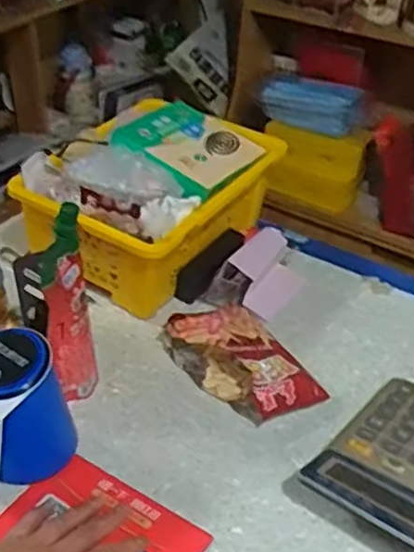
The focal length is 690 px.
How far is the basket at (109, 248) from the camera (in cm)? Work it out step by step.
Edges: (22, 216), (286, 146)
Actual size ≈ 32.2 cm
Apparent size = √((286 - 22)² + (216 - 146)²) = 273 px
Distance = focal length × actual size / apparent size = 690 × 32.2 / 273 = 81.4 cm
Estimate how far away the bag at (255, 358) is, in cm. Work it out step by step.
Edges: (175, 313), (279, 416)
Actual size ≈ 14.7 cm
Apparent size = √((279 - 175)² + (416 - 313)²) = 146 px
Distance = focal length × actual size / apparent size = 690 × 14.7 / 146 = 69.5 cm
